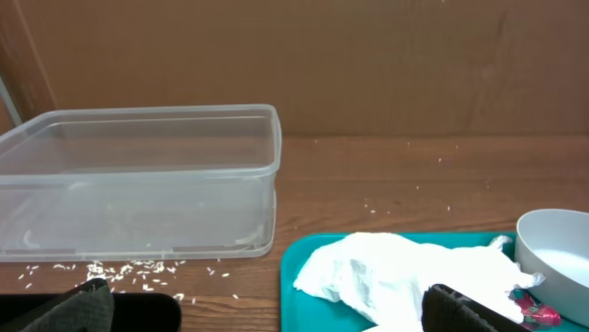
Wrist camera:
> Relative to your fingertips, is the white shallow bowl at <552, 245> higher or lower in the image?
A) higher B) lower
A
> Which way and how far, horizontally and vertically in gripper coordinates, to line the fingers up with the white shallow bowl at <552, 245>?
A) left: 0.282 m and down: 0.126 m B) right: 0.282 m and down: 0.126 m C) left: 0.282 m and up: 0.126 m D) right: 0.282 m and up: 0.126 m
B
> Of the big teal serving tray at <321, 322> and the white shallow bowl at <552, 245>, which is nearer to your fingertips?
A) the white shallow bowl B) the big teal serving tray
B
